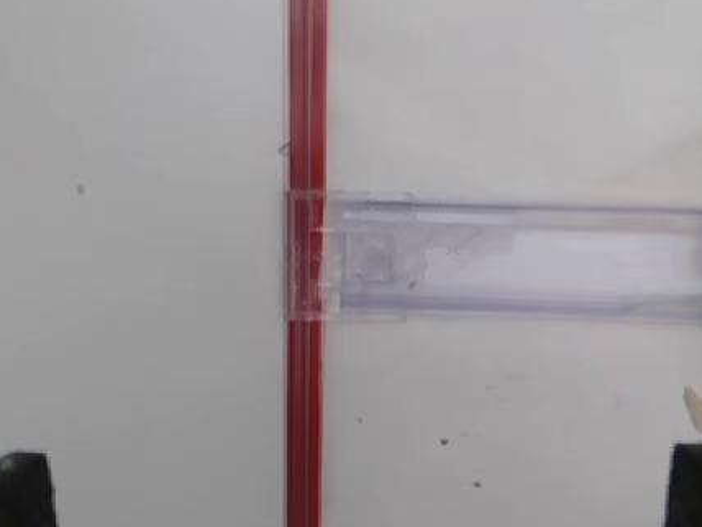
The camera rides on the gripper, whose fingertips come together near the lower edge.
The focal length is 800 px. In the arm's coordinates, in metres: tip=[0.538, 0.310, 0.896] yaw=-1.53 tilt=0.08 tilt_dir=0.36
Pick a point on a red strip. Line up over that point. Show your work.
Red strip: at (307, 342)
Going straight down, the gripper lands at: (365, 288)
Error right in the image ~ -0.018 m
Error up in the image ~ -0.017 m
Image right, in the arm's axes = (cos(yaw), sin(yaw)) = (cos(-1.53), sin(-1.53)) = (0.041, -0.999)
Image up, in the arm's axes = (-sin(yaw), cos(yaw)) = (0.999, 0.041)
Move = error right * image right + error up * image up = -0.018 * (0.041, -0.999) + (-0.017) * (0.999, 0.041) = (-0.018, 0.017) m
New position = tip + move = (0.538, 0.310) + (-0.018, 0.017) = (0.520, 0.327) m
Length of the move = sqrt((-0.018)**2 + 0.017**2) = 0.025 m
Lined up already (within 0.02 m)? 0.025 >= 0.02, so no
